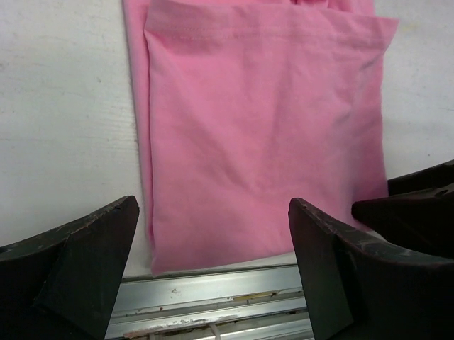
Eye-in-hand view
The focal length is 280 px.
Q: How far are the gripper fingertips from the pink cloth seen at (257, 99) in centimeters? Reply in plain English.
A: It's 10.1 cm.
